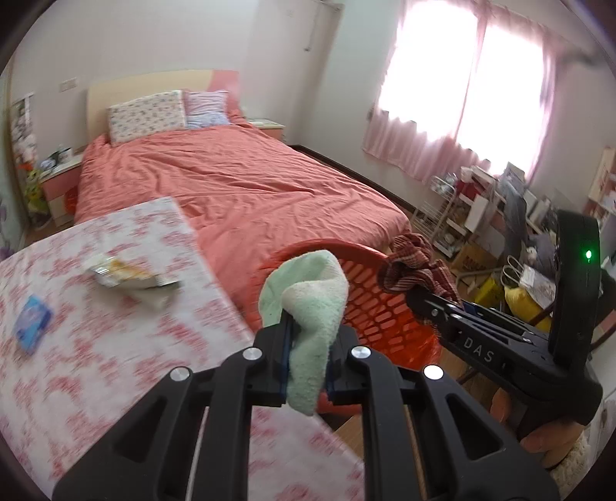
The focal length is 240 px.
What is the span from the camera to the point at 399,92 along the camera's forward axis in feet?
6.133

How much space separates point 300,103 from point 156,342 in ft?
10.410

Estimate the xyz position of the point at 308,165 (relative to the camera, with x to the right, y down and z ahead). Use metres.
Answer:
(0.011, -0.534, 1.394)

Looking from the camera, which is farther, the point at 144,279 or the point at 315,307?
the point at 144,279

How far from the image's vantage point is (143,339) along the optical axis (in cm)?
19.4

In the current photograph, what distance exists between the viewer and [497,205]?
133.9cm

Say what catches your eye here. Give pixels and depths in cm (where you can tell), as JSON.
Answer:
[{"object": "pale green towel", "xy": [308, 308], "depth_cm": 9.8}, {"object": "crumpled wrapper", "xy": [131, 276], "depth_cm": 22.6}, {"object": "small blue packet", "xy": [33, 322]}, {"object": "bench", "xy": [127, 347], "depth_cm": 18.0}]

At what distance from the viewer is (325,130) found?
269.6cm

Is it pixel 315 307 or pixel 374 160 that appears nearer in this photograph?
pixel 315 307

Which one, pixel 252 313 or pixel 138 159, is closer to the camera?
pixel 252 313

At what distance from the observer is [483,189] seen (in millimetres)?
1422

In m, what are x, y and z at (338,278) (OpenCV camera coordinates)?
(0.016, 0.013, 0.114)

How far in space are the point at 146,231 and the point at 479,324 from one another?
42.0 centimetres

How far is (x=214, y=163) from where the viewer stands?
1193 mm

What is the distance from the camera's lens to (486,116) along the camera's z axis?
53.12 inches

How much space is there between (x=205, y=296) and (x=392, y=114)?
250.7cm

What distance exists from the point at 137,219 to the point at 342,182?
1072 mm

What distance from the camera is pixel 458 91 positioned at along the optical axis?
1.423 metres
